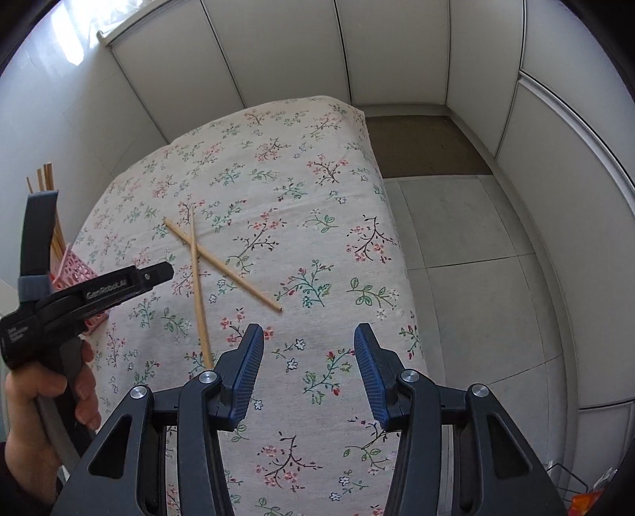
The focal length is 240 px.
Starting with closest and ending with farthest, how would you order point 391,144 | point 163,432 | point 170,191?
point 163,432
point 170,191
point 391,144

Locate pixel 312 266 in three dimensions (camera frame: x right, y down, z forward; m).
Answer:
(0.002, -0.002, 0.228)

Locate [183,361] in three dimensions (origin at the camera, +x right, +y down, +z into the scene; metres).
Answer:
(-0.127, 0.093, 0.208)

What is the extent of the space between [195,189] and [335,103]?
0.960 feet

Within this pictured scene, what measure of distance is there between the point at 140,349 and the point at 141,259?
5.35 inches

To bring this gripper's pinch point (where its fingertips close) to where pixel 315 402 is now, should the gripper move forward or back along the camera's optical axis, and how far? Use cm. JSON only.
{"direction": "forward", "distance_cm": 4.3}

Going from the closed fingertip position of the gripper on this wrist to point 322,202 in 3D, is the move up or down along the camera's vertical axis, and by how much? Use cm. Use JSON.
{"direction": "up", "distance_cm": 11.0}

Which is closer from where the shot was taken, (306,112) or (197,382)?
(197,382)

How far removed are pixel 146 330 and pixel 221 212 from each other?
174 mm

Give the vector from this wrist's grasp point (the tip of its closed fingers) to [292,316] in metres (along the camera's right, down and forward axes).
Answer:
(-0.016, 0.005, 0.079)

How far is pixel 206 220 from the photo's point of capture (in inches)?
11.50

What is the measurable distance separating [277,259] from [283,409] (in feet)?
0.458

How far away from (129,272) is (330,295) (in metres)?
0.165

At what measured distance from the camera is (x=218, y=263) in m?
0.247

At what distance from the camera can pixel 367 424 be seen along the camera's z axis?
0.156 metres

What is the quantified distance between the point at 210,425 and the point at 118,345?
277 millimetres

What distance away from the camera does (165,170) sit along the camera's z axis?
378 millimetres

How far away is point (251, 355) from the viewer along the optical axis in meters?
0.096

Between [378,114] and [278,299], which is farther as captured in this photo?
[378,114]

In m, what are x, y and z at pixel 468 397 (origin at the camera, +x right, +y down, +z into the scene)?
(0.055, 0.045, 0.062)

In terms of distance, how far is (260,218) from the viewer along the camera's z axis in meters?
0.271

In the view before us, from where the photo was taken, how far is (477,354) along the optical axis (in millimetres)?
420

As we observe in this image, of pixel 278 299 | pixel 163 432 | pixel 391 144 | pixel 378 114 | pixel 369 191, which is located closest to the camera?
pixel 163 432

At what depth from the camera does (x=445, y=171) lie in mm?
665

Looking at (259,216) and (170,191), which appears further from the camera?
(170,191)

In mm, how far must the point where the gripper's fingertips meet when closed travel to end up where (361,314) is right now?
80

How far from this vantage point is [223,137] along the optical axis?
0.378 meters
